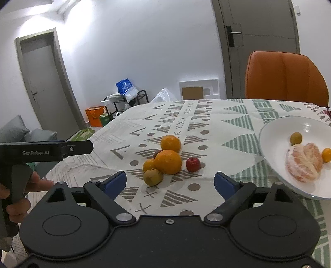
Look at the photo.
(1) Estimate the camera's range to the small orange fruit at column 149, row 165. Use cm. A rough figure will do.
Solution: About 25 centimetres.
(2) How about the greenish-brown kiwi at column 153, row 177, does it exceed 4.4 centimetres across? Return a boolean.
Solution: false
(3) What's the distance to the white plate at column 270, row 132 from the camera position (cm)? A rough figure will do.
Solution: I'd estimate 23 centimetres.
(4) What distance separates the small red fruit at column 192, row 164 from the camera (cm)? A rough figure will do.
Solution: The small red fruit at column 192, row 164 sits about 24 centimetres away.
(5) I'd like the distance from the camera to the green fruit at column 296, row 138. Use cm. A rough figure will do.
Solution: Maybe 21 centimetres.
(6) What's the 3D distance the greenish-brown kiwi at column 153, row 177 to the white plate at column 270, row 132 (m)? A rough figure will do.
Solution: Best guess: 0.22 metres.
